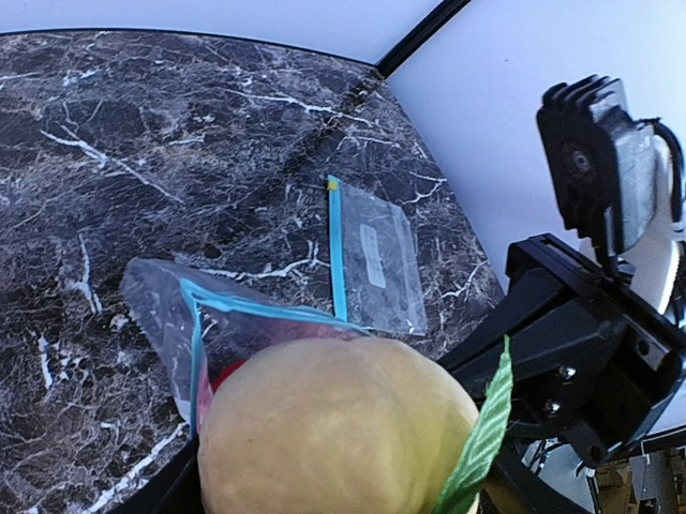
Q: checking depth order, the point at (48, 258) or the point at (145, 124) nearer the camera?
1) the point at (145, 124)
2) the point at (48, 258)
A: 2
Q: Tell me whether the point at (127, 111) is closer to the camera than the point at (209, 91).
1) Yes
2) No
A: 1
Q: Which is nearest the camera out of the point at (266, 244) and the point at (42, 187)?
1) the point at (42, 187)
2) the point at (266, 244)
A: 1
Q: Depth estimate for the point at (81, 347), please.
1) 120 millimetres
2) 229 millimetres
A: 2
